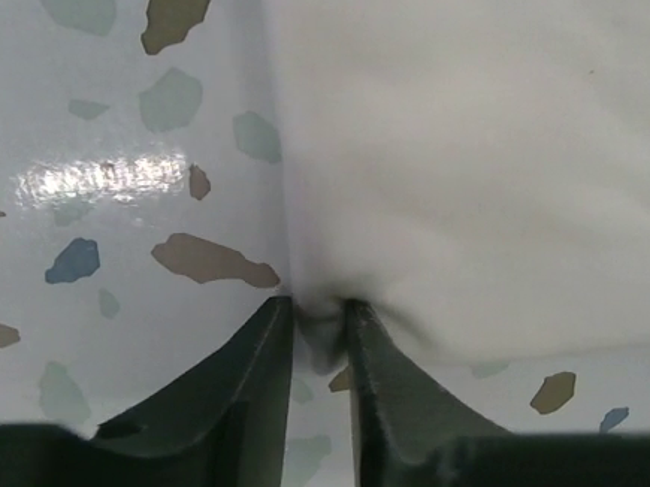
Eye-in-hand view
- camera-to-point (x=453, y=333) distance: 15.9 cm
- farther object (point (x=416, y=333) | point (x=395, y=59)): point (x=416, y=333)
- point (x=215, y=18) z-depth: 12.1 cm
- depth of point (x=304, y=474): 17.8 cm
